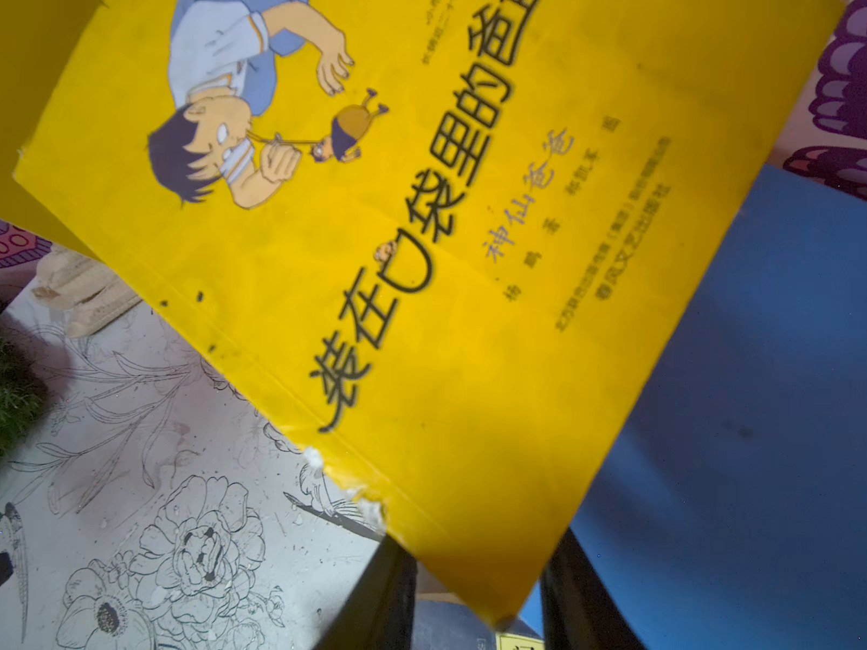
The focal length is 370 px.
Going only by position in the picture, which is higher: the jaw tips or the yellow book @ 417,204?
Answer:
The yellow book @ 417,204.
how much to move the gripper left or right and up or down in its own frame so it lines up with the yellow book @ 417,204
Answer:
Left by 13 millimeters, up by 70 millimeters.
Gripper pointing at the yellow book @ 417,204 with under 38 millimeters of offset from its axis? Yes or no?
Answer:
No.
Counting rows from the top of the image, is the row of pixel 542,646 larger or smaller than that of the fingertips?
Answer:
Larger.
